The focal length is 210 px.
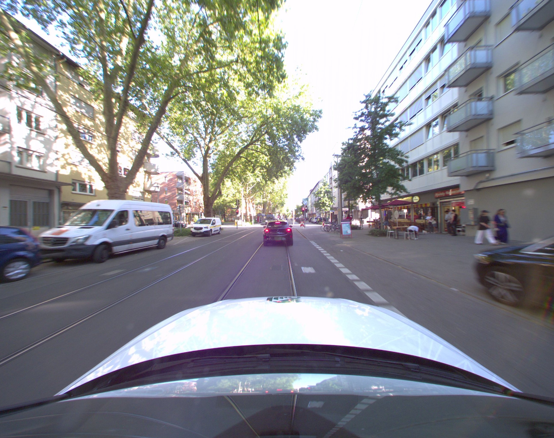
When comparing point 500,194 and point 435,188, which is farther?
point 435,188

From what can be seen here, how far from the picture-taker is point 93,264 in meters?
7.80

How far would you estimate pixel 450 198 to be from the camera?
52.1 feet

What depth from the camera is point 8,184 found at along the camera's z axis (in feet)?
49.9

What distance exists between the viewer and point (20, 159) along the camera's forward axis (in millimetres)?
16425

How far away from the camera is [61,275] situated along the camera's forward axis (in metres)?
6.24

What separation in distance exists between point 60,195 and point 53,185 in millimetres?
1372

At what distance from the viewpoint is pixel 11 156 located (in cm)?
1518

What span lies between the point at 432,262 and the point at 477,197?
954 cm

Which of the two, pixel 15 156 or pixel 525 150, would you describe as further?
pixel 15 156

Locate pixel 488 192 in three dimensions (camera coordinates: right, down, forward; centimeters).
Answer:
(1183, -142, 1179)

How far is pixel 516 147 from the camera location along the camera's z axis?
902 centimetres

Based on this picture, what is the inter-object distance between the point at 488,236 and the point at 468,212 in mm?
4030

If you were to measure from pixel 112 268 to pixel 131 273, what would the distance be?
124 cm

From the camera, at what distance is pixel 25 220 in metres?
16.4

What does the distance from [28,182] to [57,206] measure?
9.54 ft

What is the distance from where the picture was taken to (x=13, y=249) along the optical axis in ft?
18.6

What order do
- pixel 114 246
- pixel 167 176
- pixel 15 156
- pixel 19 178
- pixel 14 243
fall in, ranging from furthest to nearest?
pixel 167 176
pixel 15 156
pixel 19 178
pixel 114 246
pixel 14 243

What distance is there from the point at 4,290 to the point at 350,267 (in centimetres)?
893

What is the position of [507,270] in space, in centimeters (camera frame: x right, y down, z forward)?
(392, 89, 358)

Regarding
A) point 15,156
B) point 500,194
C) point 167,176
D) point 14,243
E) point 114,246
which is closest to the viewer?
point 14,243

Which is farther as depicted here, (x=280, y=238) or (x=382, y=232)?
(x=382, y=232)

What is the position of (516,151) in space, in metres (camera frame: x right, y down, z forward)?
(10.28, -2.86, 9.03)
